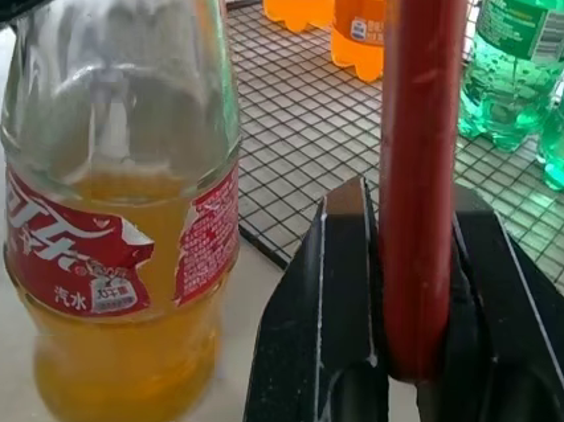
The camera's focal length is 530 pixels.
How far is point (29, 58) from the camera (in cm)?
11.3
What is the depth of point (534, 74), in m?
0.321
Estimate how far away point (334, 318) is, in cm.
6.1
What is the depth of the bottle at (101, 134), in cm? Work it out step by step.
Real size ≈ 5.7 cm
Opposite edges: (0, 134), (238, 134)
Apparent size = 238 - 0 = 238 px
Depth = focal length × real size / apparent size = 530 × 5.7 / 238 = 12.7 cm
